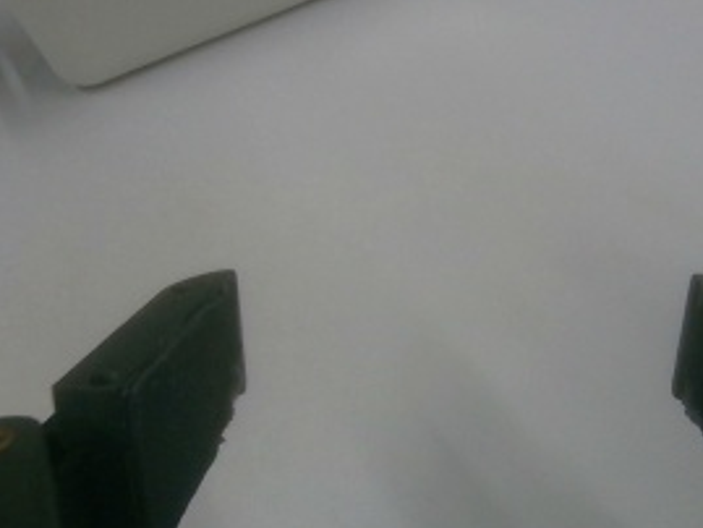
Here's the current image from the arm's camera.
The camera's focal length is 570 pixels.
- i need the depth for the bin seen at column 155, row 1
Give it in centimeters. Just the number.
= 31.3
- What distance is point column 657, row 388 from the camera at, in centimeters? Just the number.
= 17.3
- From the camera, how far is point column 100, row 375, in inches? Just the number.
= 2.7
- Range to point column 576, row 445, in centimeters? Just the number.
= 16.7
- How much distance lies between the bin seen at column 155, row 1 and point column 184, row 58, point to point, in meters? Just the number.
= 0.035
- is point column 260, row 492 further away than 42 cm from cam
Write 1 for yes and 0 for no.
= 0
